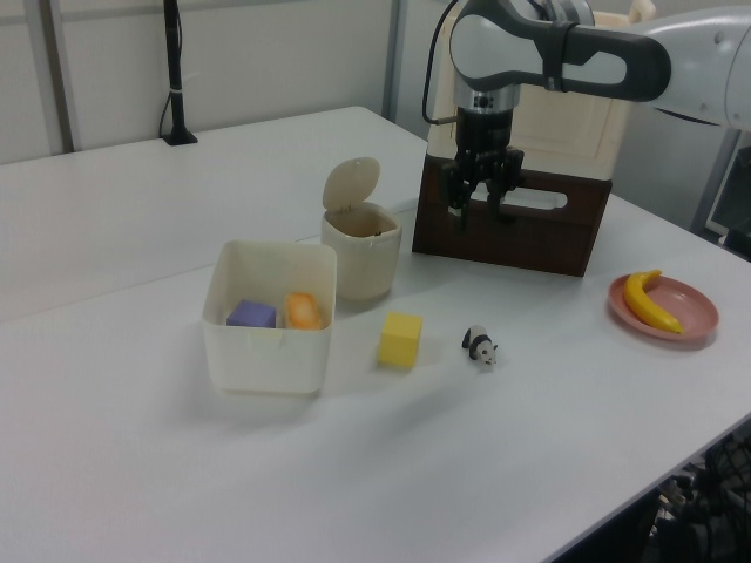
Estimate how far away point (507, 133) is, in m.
0.946
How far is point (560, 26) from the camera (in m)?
0.710
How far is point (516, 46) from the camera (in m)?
0.736
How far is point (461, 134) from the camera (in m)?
0.952
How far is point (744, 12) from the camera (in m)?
0.638
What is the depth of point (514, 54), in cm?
74.1
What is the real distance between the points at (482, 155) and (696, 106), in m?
0.347
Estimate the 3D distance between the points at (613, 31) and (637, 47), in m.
0.036
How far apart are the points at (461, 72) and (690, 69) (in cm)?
24.6
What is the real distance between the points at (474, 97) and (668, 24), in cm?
28.8
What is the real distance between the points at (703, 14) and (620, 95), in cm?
10.0
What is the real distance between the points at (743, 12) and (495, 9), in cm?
23.5
